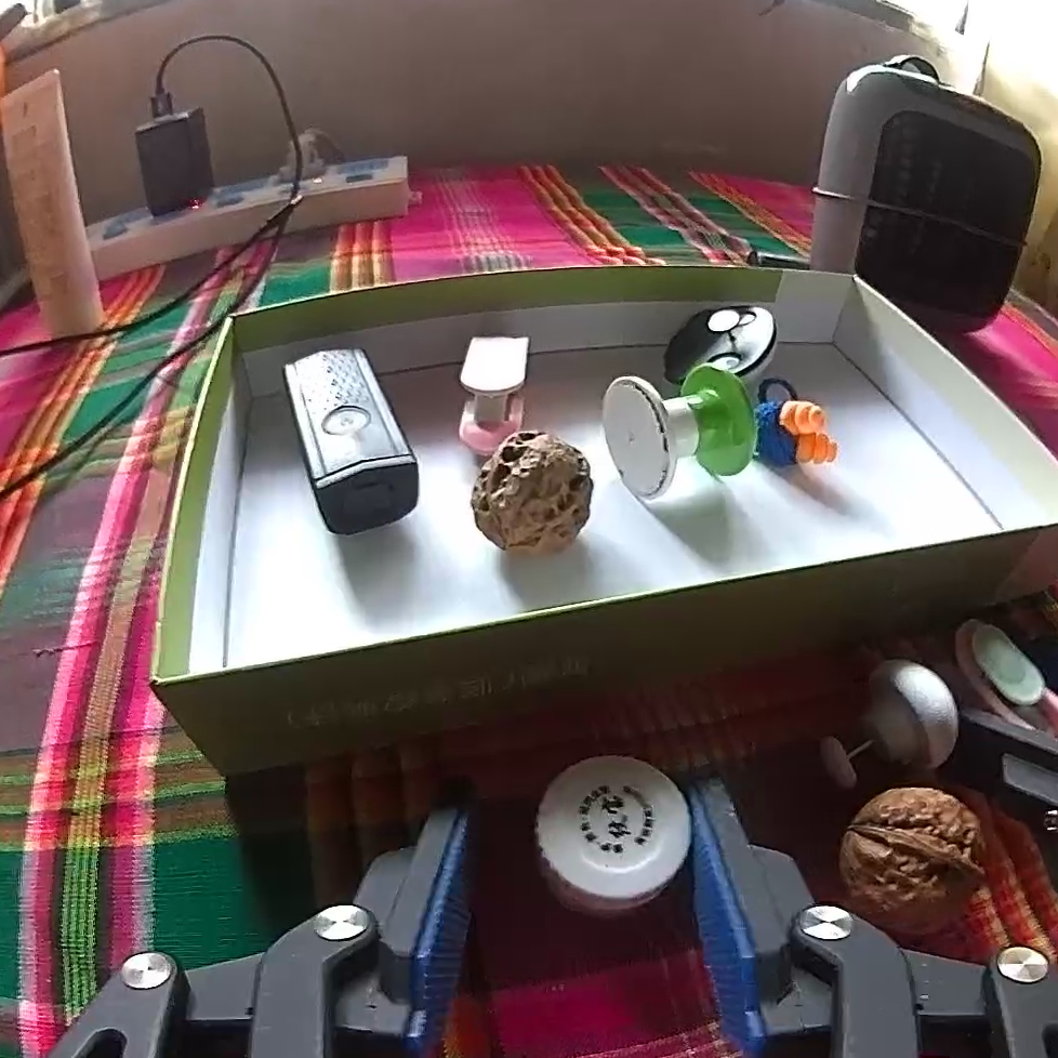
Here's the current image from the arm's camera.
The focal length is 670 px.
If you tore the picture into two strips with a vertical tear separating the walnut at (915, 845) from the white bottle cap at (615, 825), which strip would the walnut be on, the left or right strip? right
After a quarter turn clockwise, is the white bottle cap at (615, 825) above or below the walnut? above
